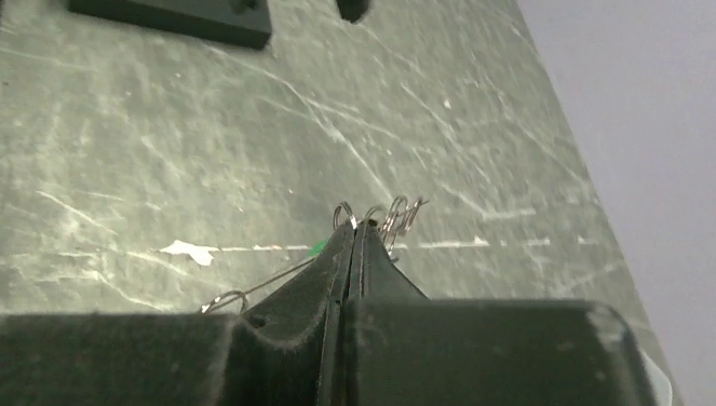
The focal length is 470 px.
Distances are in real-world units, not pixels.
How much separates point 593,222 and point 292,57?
464mm

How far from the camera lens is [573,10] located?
722mm

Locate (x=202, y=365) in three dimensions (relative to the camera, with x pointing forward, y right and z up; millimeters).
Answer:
(33, -10, -11)

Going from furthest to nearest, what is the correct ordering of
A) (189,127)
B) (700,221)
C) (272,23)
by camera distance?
(700,221) > (272,23) > (189,127)

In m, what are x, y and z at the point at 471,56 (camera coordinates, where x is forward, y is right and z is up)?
(0.645, 0.160, 0.207)

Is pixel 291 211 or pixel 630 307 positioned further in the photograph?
pixel 630 307

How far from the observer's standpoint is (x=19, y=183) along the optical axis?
29.5cm

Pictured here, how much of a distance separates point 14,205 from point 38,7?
0.520ft

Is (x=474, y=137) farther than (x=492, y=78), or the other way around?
(x=492, y=78)

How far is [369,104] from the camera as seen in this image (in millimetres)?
491

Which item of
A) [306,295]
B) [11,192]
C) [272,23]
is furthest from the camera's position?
[272,23]

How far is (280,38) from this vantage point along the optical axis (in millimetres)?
461

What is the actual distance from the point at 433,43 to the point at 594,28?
28.4 centimetres

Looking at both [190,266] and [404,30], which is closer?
[190,266]

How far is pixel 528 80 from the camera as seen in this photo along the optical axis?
708 mm

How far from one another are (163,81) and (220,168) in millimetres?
85

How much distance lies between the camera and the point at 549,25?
761 millimetres

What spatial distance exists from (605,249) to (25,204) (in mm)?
638

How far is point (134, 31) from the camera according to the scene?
1.238 ft

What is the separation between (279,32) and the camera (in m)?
0.46

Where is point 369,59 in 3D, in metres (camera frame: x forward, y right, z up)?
(0.521, 0.014, 0.162)

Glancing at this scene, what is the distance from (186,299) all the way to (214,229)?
0.178 feet

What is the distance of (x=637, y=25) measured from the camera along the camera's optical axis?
63.6cm
